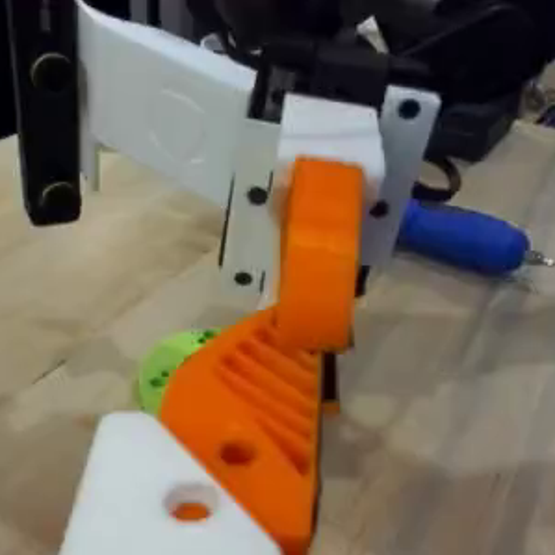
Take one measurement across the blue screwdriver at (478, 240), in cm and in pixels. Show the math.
Physical size ≈ 4.6 cm
Edges: (471, 268), (485, 214)
Apparent size = √((485 - 471)² + (268 - 214)²) = 56 px
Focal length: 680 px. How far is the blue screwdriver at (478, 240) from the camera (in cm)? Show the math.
Depth = focal length × physical size / apparent size = 680 × 4.6 / 56 = 55.9 cm
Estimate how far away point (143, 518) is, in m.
0.127
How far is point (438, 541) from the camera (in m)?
0.349
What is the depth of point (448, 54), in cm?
29.3
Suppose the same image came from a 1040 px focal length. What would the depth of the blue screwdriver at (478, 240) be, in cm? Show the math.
Depth = focal length × physical size / apparent size = 1040 × 4.6 / 56 = 85.4 cm
